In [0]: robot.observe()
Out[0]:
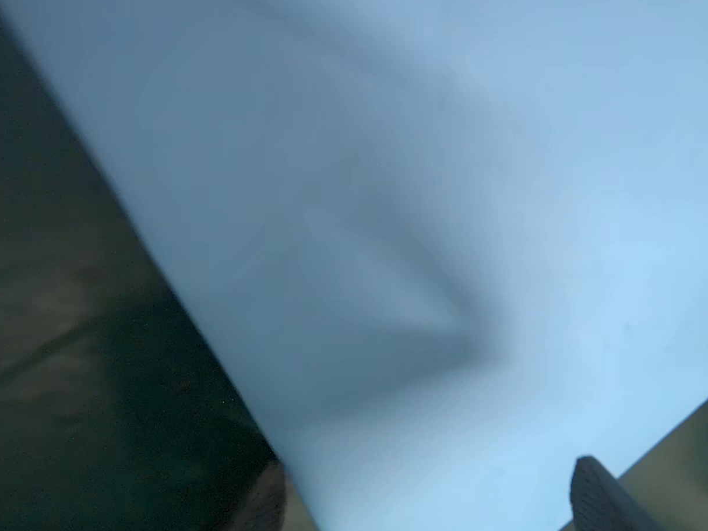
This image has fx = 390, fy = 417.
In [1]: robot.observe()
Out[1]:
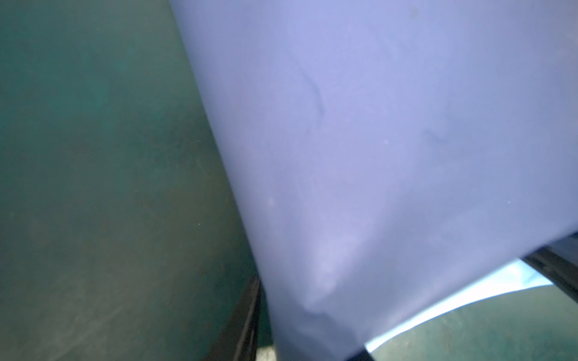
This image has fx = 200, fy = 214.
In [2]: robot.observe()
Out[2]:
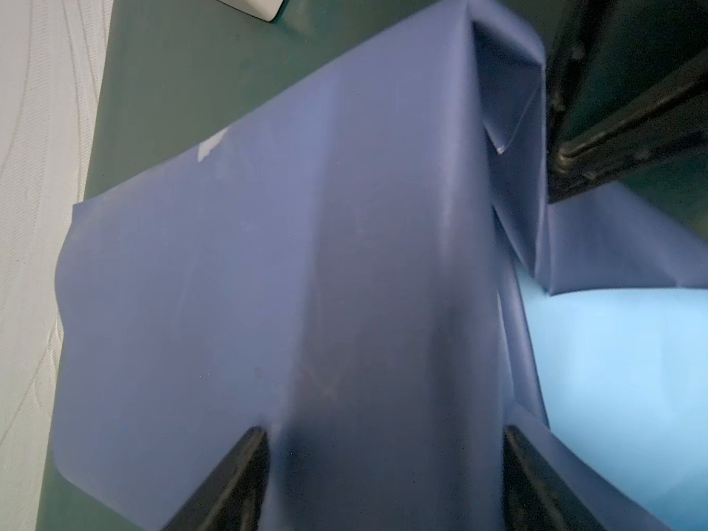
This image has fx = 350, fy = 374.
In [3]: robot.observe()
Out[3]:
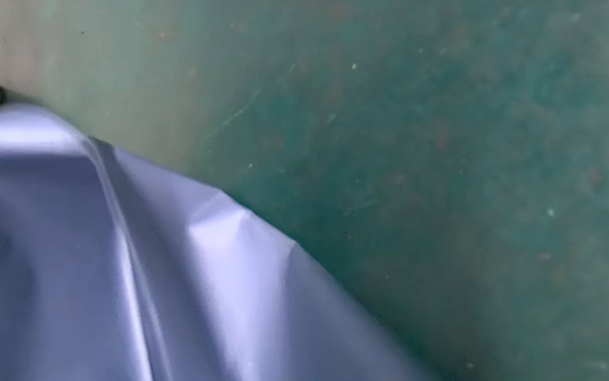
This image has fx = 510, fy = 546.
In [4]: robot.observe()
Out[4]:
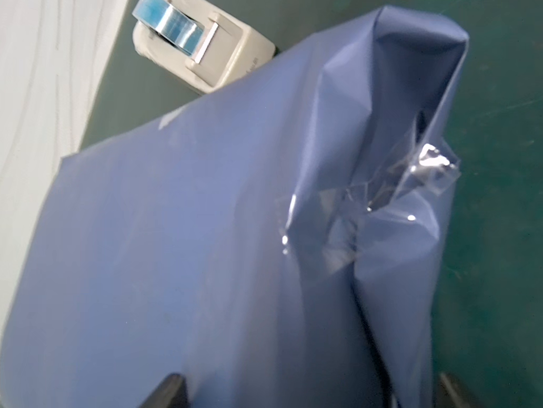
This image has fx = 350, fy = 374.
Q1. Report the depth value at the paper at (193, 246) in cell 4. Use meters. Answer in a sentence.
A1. The paper at (193, 246) in cell 4 sits about 0.115m away.

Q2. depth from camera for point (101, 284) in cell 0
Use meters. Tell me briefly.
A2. 0.082m from the camera.

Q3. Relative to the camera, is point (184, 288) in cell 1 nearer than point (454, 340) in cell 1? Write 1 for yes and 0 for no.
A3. 1

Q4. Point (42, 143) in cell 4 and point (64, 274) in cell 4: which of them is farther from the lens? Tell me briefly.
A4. Looks like point (42, 143) in cell 4.

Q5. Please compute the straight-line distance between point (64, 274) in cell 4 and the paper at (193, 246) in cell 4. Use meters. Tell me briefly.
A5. About 0.100m, straight-line.

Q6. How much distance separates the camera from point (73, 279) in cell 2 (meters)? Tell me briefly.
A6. Depth: 0.189m.

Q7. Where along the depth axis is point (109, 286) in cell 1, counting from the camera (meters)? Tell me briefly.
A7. Depth: 0.101m.

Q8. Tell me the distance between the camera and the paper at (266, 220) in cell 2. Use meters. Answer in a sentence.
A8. It's roughly 0.104m from the lens.

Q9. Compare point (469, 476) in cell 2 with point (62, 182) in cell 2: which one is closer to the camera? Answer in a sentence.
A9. Point (469, 476) in cell 2 is nearer.

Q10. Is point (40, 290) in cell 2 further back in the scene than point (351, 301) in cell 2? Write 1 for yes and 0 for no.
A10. 1

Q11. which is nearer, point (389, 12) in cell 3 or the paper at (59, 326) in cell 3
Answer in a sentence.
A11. Pretty sure it's the paper at (59, 326) in cell 3.

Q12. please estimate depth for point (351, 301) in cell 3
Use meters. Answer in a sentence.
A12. That's 0.118m.

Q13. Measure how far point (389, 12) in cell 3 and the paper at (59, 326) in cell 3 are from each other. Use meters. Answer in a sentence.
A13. That's roughly 0.098m.

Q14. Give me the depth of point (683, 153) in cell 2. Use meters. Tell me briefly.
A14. 0.082m or so.

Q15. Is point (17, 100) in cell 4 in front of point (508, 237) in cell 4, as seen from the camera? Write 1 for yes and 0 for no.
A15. 0

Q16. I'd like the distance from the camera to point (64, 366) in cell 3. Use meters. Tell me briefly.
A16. Around 0.099m.

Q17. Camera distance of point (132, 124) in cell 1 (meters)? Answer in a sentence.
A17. It's about 0.112m away.

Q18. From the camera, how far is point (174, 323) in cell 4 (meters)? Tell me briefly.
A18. Roughly 0.113m from the viewpoint.

